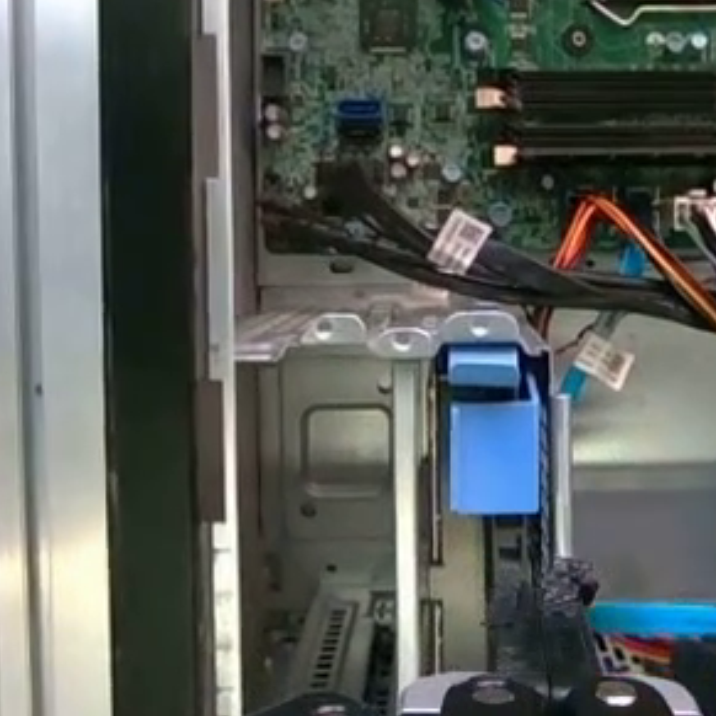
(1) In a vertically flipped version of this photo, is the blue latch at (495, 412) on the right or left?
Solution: right
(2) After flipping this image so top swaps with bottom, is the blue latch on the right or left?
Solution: right
